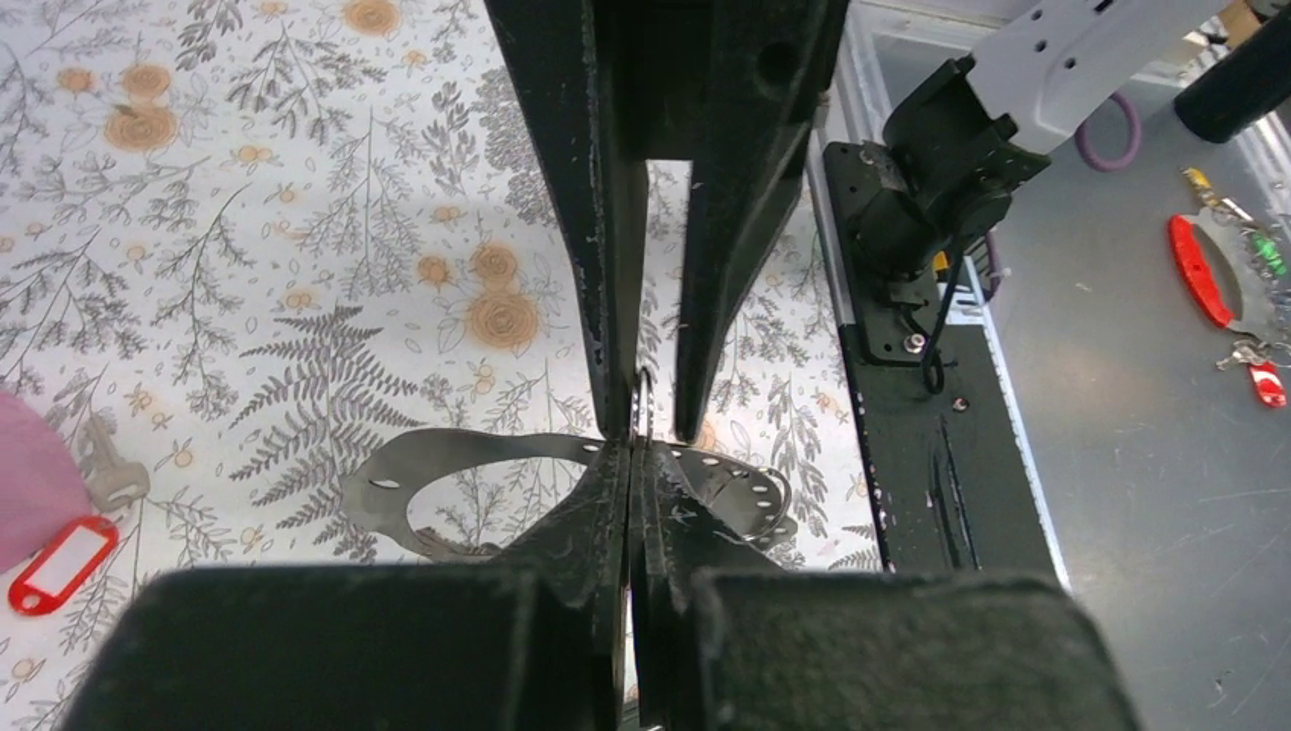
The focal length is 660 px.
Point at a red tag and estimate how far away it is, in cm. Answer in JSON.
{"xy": [82, 544], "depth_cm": 31.4}
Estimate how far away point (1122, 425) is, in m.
0.49
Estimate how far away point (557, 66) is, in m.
0.12
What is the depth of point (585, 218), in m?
0.13
